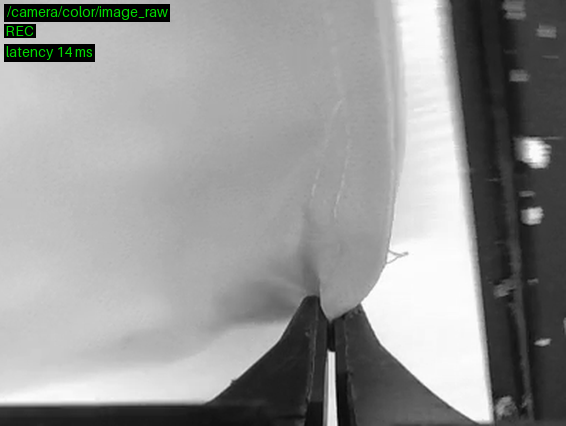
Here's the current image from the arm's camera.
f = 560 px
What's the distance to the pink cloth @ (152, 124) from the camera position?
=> 14.4 cm
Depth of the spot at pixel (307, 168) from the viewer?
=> 14.6 cm
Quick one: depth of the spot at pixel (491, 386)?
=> 17.3 cm
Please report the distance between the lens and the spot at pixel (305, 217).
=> 14.9 cm
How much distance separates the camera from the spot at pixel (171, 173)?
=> 14.8 cm
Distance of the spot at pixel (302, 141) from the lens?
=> 14.4 cm
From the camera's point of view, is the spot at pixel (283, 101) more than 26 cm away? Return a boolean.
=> false
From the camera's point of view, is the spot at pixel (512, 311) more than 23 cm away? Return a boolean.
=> false
